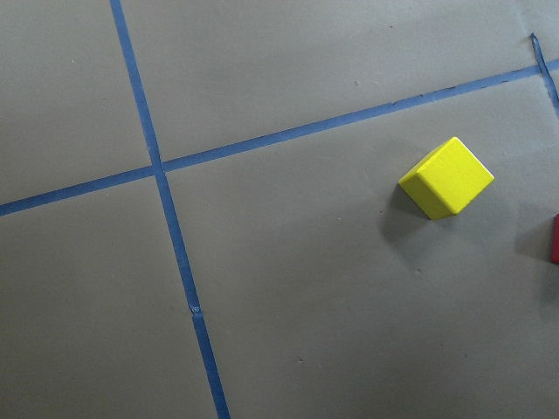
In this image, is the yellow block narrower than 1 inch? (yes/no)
no
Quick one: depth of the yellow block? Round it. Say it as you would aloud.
thirteen inches
